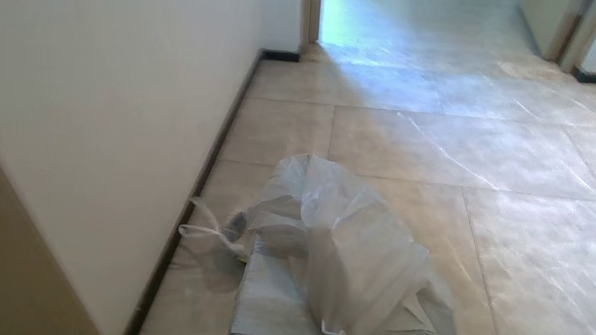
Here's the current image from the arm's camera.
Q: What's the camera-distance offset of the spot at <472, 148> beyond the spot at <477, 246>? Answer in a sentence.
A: It's 13.3 in farther away.
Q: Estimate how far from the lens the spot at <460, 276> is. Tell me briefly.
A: Somewhere near 38.9 in.
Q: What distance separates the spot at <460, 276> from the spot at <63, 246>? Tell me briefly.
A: About 33.7 in apart.
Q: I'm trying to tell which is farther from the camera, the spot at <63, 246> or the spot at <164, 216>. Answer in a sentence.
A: The spot at <164, 216> sits farther back.
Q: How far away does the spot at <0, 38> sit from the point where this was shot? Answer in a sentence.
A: The spot at <0, 38> sits about 17.4 in away.
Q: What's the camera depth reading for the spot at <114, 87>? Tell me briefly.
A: Looks like 27.0 in.
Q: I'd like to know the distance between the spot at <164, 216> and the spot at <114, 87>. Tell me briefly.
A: approx 14.6 in
